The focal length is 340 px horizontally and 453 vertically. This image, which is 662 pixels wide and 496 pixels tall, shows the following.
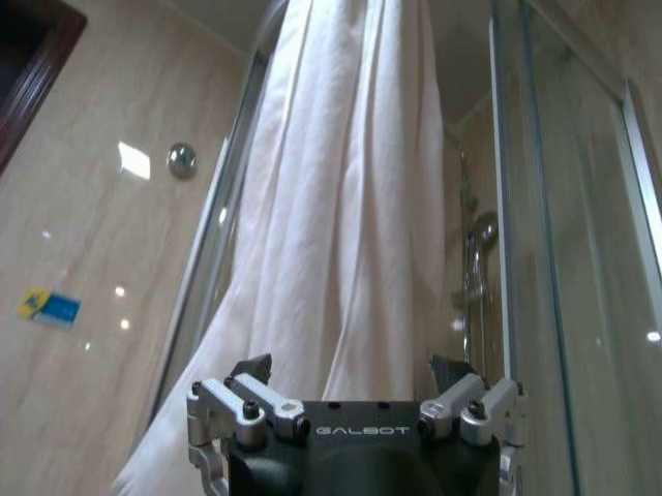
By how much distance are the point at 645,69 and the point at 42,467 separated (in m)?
1.64

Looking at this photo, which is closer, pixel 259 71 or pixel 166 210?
pixel 259 71

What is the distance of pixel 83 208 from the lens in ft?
3.26

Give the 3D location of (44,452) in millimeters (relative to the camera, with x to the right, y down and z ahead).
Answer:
(-708, 366, 817)

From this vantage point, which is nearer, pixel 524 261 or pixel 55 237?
pixel 524 261

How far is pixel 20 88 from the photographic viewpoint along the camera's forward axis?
3.235 feet

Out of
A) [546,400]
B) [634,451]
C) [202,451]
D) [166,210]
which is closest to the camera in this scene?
[202,451]

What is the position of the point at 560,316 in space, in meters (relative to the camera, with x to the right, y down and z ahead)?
(0.304, 0.065, 0.450)

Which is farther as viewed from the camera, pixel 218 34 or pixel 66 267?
pixel 218 34

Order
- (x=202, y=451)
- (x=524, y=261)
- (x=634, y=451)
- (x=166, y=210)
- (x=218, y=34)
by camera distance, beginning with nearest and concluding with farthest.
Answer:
(x=202, y=451) < (x=524, y=261) < (x=634, y=451) < (x=166, y=210) < (x=218, y=34)

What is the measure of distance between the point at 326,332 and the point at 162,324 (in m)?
0.85

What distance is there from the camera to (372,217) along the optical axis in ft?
1.23

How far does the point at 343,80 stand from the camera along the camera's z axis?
453 millimetres

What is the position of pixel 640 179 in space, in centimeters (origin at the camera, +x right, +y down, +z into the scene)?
(68.4, -12.3, 74.8)

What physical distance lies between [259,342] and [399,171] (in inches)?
9.09

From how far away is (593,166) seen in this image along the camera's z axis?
2.389 ft

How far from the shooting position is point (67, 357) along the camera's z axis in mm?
887

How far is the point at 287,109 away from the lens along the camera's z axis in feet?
1.77

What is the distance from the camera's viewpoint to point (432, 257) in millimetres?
448

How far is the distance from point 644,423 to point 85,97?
1.56 meters

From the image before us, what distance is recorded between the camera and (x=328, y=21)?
51.5 centimetres

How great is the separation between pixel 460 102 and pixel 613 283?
0.83 metres

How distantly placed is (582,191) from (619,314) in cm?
19.4
